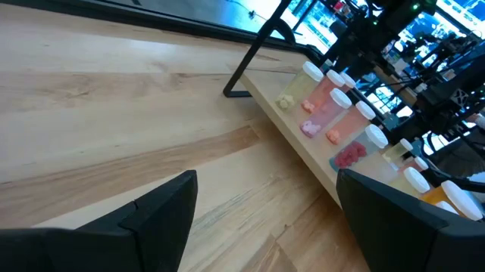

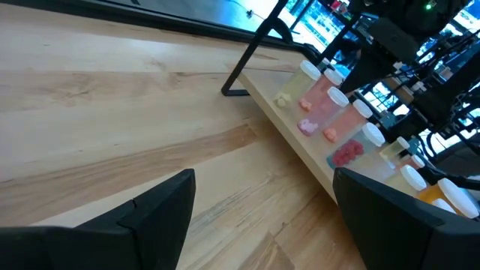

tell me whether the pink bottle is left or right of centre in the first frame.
Right
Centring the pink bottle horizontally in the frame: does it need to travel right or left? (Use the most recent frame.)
Left
